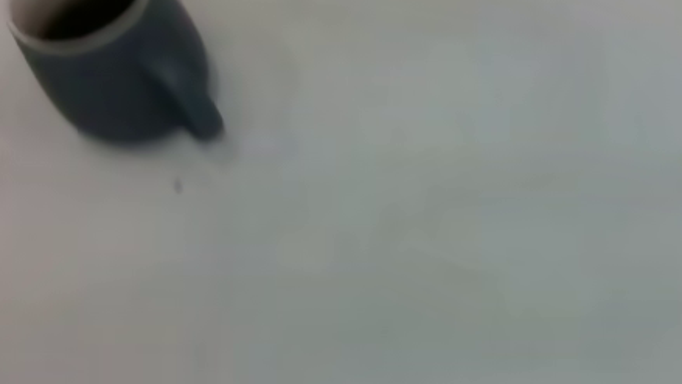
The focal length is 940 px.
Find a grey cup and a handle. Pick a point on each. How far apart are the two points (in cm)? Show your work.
Grey cup: at (125, 73), depth ≈ 53.1 cm
Handle: at (201, 117), depth ≈ 55.9 cm
Gap in the image plane ≈ 3.9 cm
Depth gap = 55.9 - 53.1 = 2.8 cm
Distance = √(gap in the image plane² + depth gap²) = √(3.9² + 2.8²) = 4.8 cm
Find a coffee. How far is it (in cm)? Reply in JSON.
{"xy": [90, 11], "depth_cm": 58.1}
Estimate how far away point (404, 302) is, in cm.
52.8
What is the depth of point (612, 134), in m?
0.57
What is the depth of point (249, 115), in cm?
58.7
